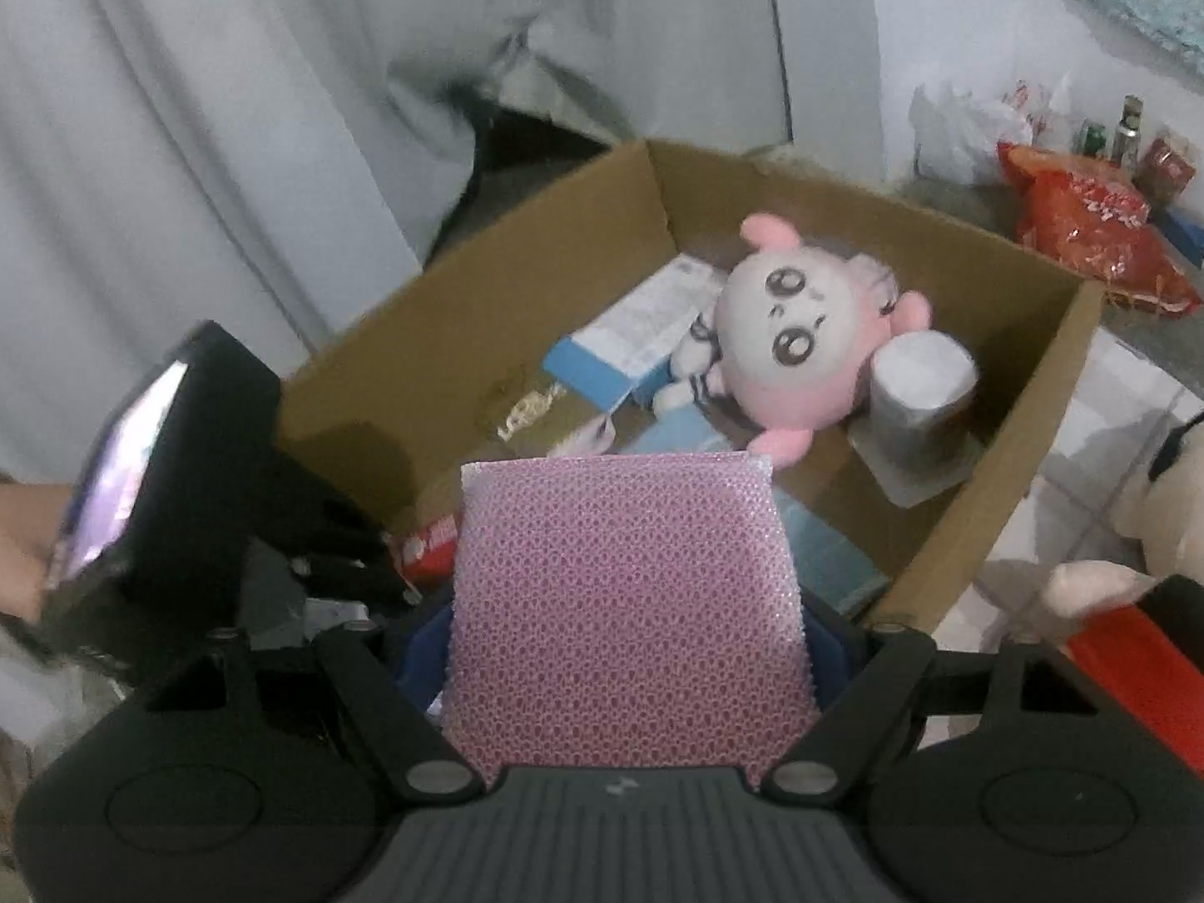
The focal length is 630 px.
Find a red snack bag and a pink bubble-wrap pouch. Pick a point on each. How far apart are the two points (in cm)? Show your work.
Red snack bag: pixel (1088, 222), depth: about 82.4 cm
Pink bubble-wrap pouch: pixel (626, 606), depth: about 10.9 cm
Gap in the image plane: about 92.3 cm
Depth gap = 82.4 - 10.9 = 71.5 cm
Straight-line distance = sqrt(gap in the image plane^2 + depth gap^2) = sqrt(92.3^2 + 71.5^2) = 116.8 cm
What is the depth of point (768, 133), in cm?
133.5
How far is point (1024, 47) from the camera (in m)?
1.069
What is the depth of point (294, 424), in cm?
31.9
